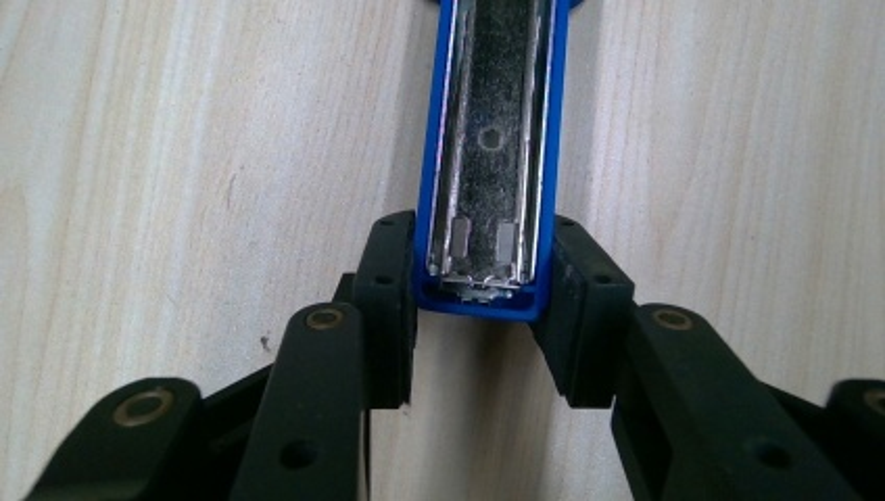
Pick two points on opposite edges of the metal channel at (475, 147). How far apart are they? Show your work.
Real size ≈ 2.1 cm
Edge pixels: (436, 144), (540, 153)
Size in pixels = √((540 − 436)² + (153 − 144)²) = 104 px
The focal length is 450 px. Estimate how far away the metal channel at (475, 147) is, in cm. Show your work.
Depth = focal length × real size ÷ size in pixels = 450 × 2.1 ÷ 104 = 9.1 cm
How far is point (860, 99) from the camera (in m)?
0.118
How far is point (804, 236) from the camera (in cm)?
11.4
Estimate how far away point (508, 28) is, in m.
0.095
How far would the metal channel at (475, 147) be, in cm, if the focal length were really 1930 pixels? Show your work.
Depth = focal length × real size ÷ size in pixels = 1930 × 2.1 ÷ 104 = 39.0 cm
